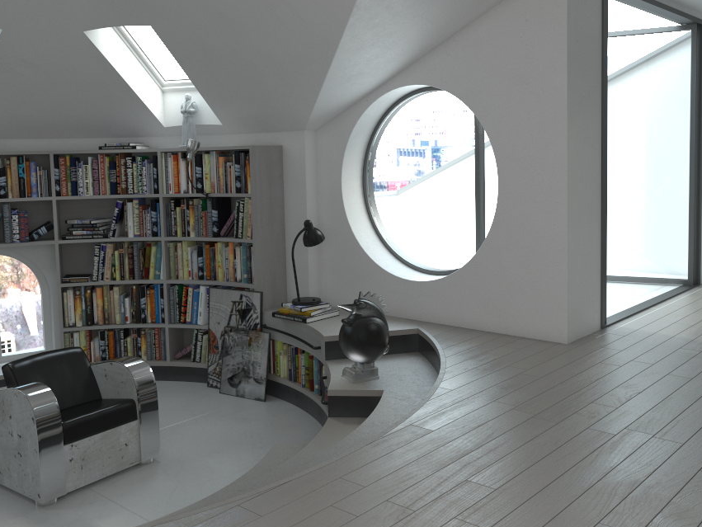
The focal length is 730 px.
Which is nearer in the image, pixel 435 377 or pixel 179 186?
pixel 435 377

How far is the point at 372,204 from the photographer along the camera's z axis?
75.3 feet

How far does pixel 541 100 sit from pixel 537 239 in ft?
2.99

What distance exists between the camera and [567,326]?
4752 mm

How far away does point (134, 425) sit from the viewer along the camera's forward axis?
185 inches

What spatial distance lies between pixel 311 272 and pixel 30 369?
2.31 meters

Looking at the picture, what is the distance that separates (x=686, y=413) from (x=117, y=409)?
127 inches

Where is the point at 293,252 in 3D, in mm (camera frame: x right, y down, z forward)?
(-445, -84, 5654)

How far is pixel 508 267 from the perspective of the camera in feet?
16.3

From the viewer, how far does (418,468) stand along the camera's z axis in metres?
2.94

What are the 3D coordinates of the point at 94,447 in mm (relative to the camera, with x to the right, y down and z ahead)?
(-1528, 1092, 4465)

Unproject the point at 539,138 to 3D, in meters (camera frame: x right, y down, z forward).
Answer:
(1.23, -0.81, 4.70)

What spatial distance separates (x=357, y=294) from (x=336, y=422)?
167cm

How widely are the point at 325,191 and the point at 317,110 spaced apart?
2.47 ft

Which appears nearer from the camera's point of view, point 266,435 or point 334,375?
point 334,375

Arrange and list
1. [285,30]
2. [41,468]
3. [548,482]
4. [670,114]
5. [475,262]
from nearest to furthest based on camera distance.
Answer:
[548,482], [41,468], [285,30], [475,262], [670,114]

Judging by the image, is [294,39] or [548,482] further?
[294,39]

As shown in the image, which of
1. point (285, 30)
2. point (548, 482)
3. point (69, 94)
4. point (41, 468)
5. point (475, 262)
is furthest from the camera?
point (69, 94)

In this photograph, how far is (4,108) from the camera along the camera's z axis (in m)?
6.05

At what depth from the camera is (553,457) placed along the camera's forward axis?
9.86 feet

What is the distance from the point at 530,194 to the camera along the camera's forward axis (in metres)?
4.80

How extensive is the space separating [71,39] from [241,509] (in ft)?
13.7

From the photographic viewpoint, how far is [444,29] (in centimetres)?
489
